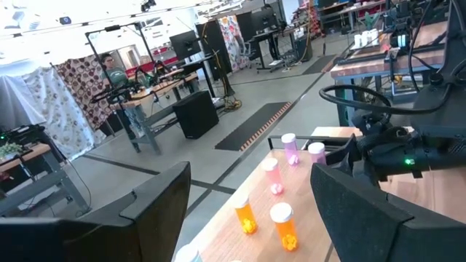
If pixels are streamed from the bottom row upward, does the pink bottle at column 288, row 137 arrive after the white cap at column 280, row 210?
yes
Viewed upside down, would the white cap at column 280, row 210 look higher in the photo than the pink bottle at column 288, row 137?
yes
